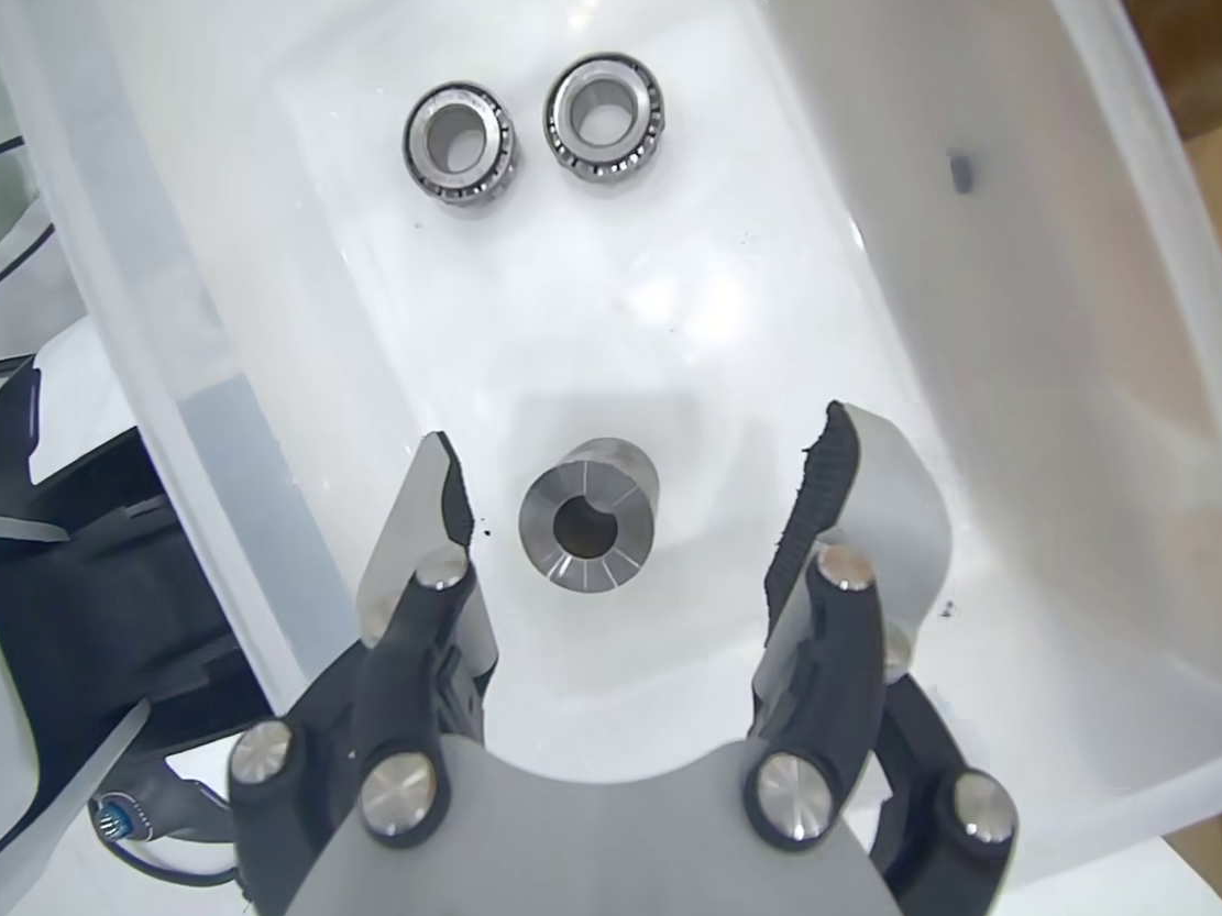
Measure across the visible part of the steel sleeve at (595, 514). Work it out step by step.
Actual span: about 3.6 cm
Opposite edges: (521, 506), (654, 521)
Span in the image = sqrt((654 - 521)^2 + (521 - 506)^2) = 134 px
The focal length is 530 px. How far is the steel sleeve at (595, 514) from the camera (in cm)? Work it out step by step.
Depth = focal length * actual span / span in the image = 530 * 3.6 / 134 = 14.2 cm
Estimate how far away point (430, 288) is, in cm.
19.0
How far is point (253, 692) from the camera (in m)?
0.502
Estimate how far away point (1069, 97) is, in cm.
8.2
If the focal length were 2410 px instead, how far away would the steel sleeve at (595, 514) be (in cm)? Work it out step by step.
Depth = focal length * actual span / span in the image = 2410 * 3.6 / 134 = 64.7 cm
